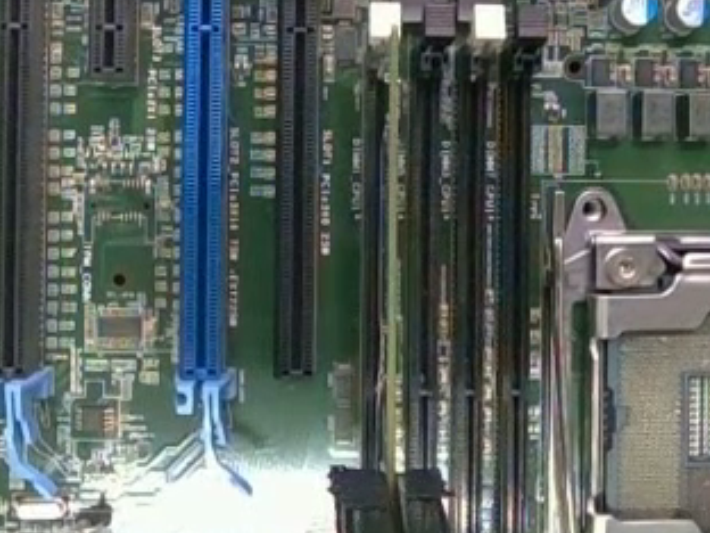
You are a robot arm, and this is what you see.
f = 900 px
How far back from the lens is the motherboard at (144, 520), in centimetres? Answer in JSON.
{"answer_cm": 20.9}
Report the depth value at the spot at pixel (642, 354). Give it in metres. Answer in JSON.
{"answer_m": 0.207}
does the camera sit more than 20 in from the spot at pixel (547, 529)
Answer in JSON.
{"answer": false}
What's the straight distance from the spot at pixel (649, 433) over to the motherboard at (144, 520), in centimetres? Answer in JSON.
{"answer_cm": 11.6}
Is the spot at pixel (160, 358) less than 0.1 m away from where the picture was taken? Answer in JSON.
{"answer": false}
